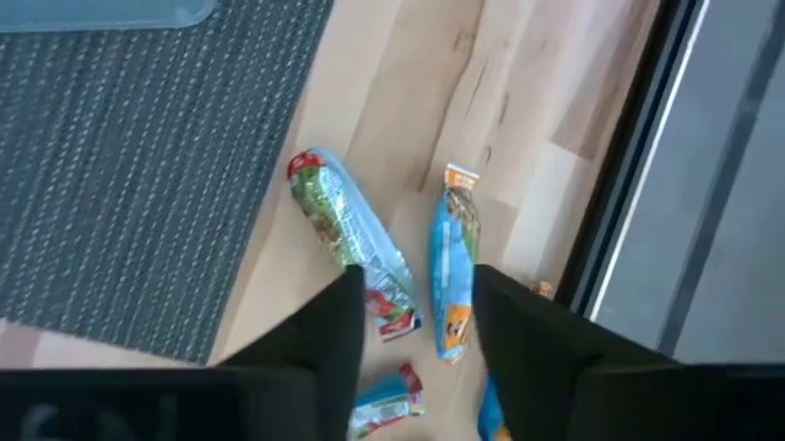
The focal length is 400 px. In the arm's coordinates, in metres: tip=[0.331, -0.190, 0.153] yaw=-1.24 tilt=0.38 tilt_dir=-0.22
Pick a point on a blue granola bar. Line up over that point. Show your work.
Blue granola bar: at (454, 276)
Spot straight below the gripper: (359, 240)
Gap right in the image ≈ 0.061 m
Gap up in the image ≈ -0.023 m
Image right, in the arm's axes = (cos(yaw), sin(yaw)) = (cos(-1.24), sin(-1.24)) = (0.325, -0.946)
Image up, in the arm's axes = (-sin(yaw), cos(yaw)) = (0.946, 0.325)
Move = gap right × image right + gap up × image up = 0.061 × (0.325, -0.946) + (-0.023) × (0.946, 0.325) = (-0.002, -0.065) m
Target = tip + move = (0.331, -0.190) + (-0.002, -0.065) = (0.329, -0.255) m
Distance to move = √((-0.002)² + (-0.065)²) = 0.065 m
Already lined up (within 0.02 m)? 0.065 ≥ 0.02, so no
